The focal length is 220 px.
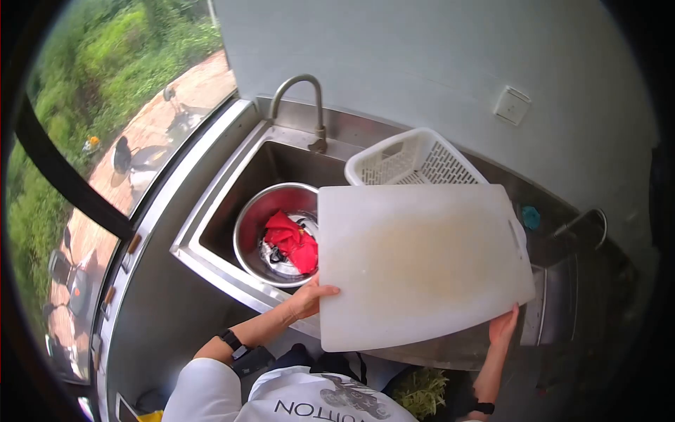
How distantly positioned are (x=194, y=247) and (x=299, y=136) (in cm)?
59.4

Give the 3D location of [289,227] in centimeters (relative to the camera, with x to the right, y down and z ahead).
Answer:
(-19.6, 12.2, 89.5)

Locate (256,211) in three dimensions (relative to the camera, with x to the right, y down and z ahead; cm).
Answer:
(-30.7, 4.9, 79.9)

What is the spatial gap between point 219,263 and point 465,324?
2.240 ft

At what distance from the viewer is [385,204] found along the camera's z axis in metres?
0.481

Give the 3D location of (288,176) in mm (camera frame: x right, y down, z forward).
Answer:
(-230, -107, 1015)

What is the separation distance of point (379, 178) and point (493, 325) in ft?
1.860

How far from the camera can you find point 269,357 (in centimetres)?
27.3

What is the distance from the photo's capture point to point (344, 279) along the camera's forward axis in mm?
394

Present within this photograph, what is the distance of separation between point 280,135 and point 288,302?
0.703 m

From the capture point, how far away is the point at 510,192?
0.666 metres

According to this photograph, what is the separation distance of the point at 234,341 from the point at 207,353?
0.057 metres

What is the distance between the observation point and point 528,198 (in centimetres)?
71.9

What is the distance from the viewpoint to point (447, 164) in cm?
64.9

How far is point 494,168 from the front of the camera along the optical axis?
623 mm

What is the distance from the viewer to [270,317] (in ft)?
1.128

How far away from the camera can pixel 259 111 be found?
86.9cm
